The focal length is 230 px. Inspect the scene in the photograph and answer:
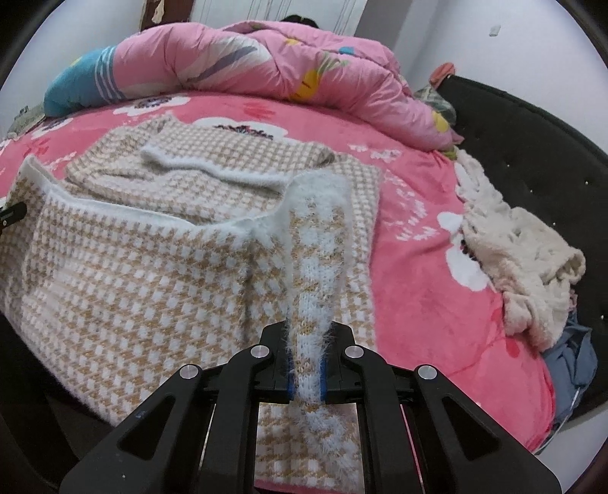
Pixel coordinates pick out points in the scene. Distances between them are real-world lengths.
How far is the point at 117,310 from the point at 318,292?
142mm

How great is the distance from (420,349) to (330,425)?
149mm

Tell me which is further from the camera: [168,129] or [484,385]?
[168,129]

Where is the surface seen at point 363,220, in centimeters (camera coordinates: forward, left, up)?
(23.9, -5.5, 3.2)

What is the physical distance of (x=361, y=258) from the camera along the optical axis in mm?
204

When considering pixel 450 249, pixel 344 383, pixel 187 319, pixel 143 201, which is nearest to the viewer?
pixel 344 383

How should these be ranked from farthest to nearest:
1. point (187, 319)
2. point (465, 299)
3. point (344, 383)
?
1. point (465, 299)
2. point (187, 319)
3. point (344, 383)

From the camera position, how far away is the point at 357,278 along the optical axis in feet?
0.629

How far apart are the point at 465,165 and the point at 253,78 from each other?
2.181 ft

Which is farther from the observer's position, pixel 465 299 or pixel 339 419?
pixel 465 299

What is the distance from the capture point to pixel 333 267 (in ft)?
0.294

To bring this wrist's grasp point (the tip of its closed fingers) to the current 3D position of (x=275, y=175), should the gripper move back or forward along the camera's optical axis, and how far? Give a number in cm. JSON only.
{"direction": "forward", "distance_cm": 11.0}

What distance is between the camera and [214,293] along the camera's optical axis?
0.501 feet

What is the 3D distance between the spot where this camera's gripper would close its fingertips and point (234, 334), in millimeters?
59

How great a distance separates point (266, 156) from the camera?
0.267 metres

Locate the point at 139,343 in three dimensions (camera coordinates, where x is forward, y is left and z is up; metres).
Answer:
(0.112, 0.111, -0.060)

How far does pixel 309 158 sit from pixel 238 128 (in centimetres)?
23.1

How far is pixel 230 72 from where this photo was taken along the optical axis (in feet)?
1.688

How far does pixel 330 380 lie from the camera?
6.6 cm

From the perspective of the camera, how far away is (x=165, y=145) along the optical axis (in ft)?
0.766

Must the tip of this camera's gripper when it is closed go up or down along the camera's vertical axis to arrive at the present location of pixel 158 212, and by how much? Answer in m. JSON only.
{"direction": "up", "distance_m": 0.068}

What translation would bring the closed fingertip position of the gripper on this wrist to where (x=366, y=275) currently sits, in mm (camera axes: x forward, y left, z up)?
(68, -47, 15)

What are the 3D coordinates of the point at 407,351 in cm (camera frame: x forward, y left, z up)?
(18.1, -8.6, -9.0)

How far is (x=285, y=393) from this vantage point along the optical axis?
61mm

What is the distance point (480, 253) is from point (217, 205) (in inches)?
14.48

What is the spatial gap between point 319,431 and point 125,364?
12.6 centimetres

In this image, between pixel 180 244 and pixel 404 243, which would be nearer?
pixel 180 244
